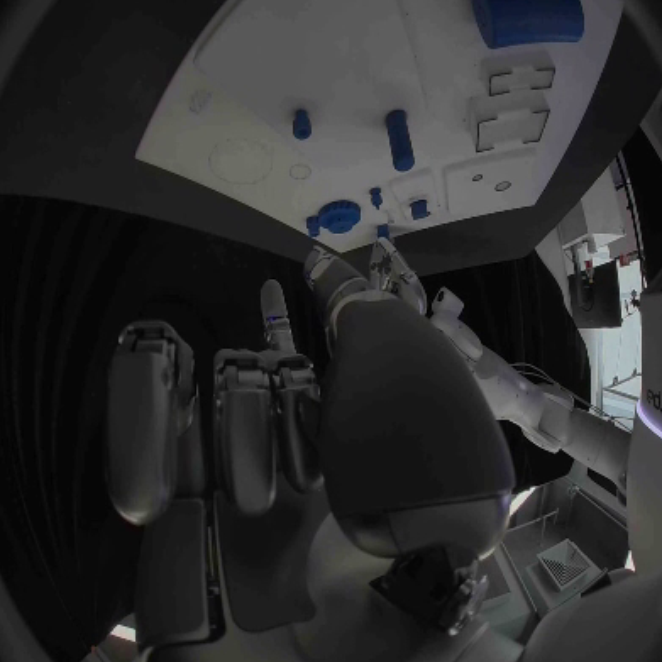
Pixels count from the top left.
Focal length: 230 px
**Please compare point 205,324 and point 390,80 and say which is nearer to the camera. Answer in a sentence.**
The closer one is point 390,80.

**Tell me if point 383,93 is nearer to the camera than 30 centimeters. Write 1 for yes and 0 for no.**
1

**how far away is point 520,215 from the camera in this shot
I need it in centimetres. Tell me briefly.**
Close to 31.6 centimeters.

**Are the camera and point 413,99 less than 10 centimeters apart? Write 1 for yes and 0 for no.**
0

**how far apart point 520,215 and point 473,158
I need it in centimetres. Tell me briefly.**
23.2 centimeters or so.

**From where the camera sits, does point 473,158 lie nearer than point 148,166? Write 1 for yes and 0 for no.**
0

